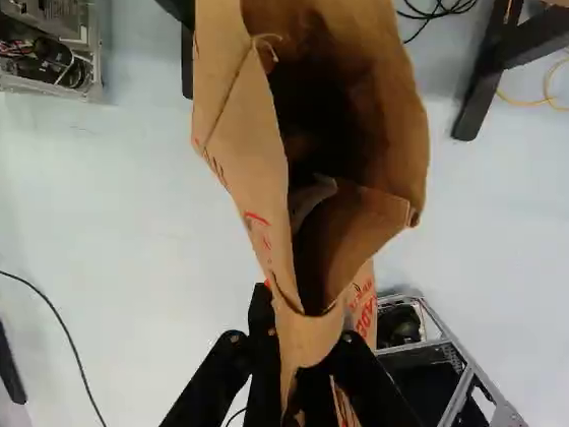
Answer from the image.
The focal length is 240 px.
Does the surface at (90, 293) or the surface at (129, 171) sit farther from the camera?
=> the surface at (90, 293)
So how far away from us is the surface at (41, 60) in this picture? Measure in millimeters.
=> 644mm
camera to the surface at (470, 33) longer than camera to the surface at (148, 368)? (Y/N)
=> N
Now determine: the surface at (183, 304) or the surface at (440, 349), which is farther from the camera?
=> the surface at (183, 304)
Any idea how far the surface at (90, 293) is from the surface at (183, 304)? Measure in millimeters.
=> 438mm
